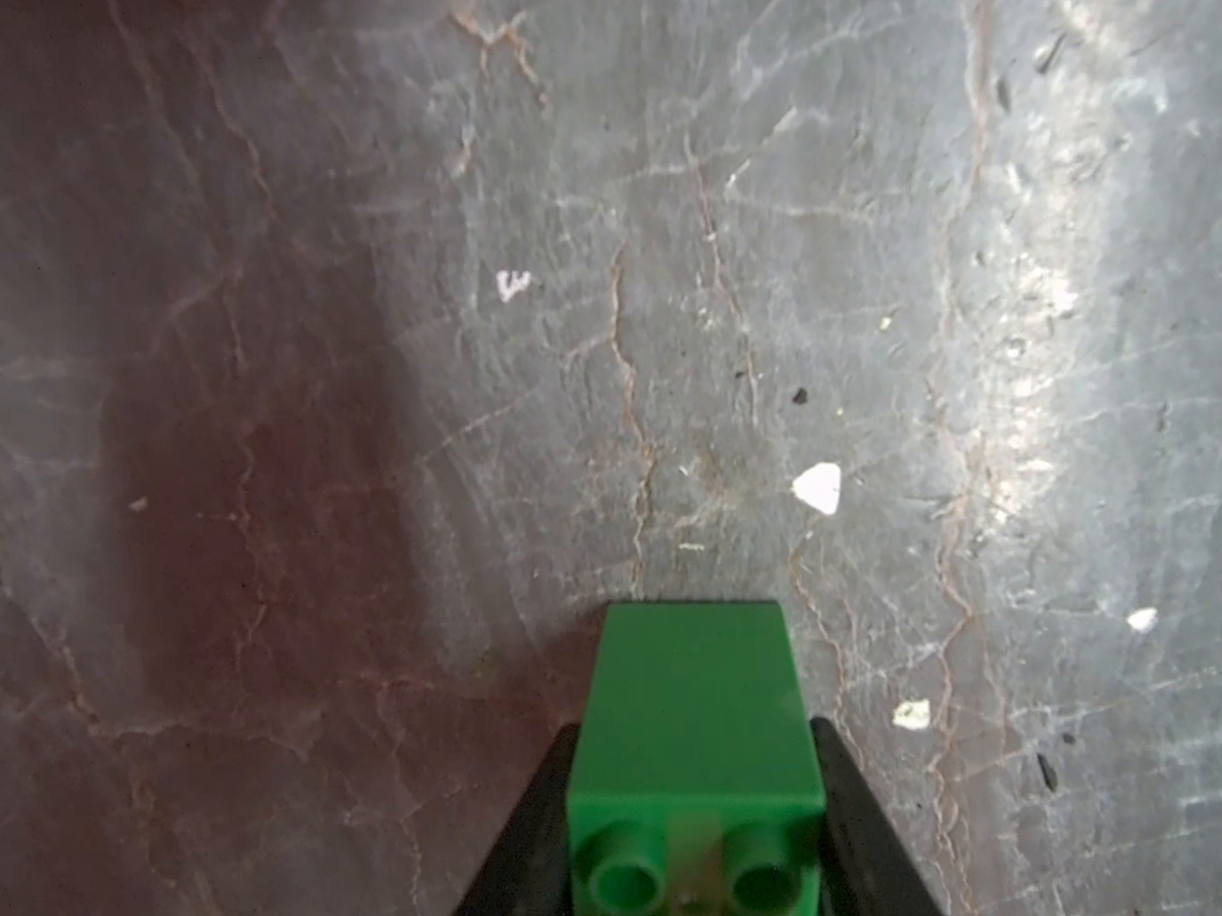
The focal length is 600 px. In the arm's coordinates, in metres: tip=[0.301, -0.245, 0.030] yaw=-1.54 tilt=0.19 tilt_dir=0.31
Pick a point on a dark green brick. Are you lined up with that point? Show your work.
Dark green brick: at (692, 696)
Where the gripper would land: (694, 752)
Gap right in the picture ≈ 0.000 m
Gap up in the picture ≈ 0.016 m
Picture right, in the arm's axes = (cos(yaw), sin(yaw)) = (cos(-1.54), sin(-1.54)) = (0.031, -1.000)
Picture up, in the arm's axes = (-sin(yaw), cos(yaw)) = (1.000, 0.031)
Move = gap right × picture right + gap up × picture up = 0.000 × (0.031, -1.000) + 0.016 × (1.000, 0.031) = (0.016, 0.000) m
New position = tip + move = (0.301, -0.245) + (0.016, 0.000) = (0.317, -0.245) m
Length of the move = √(0.016² + 0.000²) = 0.016 m
Lined up (within 0.02 m)? 0.016 < 0.02, so yes
